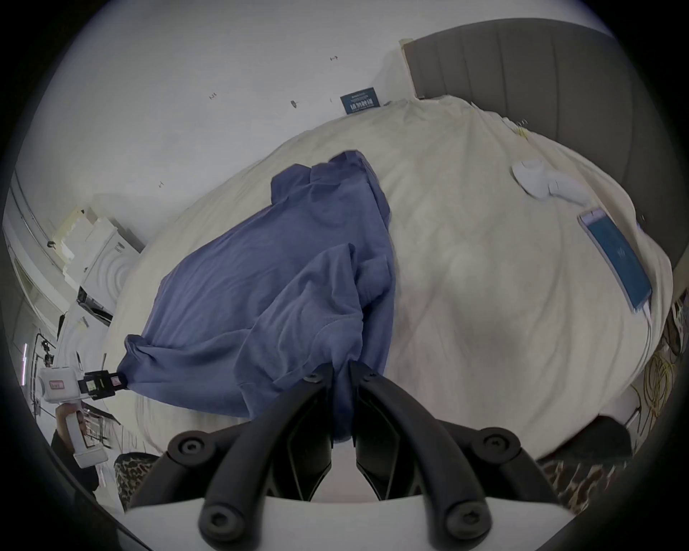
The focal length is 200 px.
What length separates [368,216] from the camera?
0.796 feet

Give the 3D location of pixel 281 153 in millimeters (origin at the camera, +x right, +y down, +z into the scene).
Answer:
(-253, -493, 700)

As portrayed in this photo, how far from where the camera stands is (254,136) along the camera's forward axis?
84.9 centimetres

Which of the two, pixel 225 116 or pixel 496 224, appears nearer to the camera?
pixel 496 224

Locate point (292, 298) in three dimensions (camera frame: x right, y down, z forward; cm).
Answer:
(-5.0, 2.1, 18.9)

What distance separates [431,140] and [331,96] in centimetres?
78.7

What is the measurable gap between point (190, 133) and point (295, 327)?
1.29 metres

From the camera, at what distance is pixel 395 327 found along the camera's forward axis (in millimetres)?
178

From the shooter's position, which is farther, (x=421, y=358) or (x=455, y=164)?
(x=455, y=164)

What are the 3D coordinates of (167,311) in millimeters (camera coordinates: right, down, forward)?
(-394, 80, 336)

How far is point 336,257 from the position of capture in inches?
7.81

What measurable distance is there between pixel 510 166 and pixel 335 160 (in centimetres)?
30.4

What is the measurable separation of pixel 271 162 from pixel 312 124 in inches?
16.35

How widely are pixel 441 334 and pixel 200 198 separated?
1.45 meters

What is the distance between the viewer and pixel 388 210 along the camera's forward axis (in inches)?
10.03

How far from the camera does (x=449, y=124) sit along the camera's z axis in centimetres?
35.2

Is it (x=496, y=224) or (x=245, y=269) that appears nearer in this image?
(x=496, y=224)

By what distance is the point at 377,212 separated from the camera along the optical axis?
0.782ft

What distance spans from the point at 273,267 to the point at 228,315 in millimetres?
94

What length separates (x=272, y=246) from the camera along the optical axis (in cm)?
29.1

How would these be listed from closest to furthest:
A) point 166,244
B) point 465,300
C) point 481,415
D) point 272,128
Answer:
point 481,415, point 465,300, point 166,244, point 272,128

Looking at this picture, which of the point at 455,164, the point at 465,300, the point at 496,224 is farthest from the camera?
the point at 455,164

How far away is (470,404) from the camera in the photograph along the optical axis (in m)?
0.12
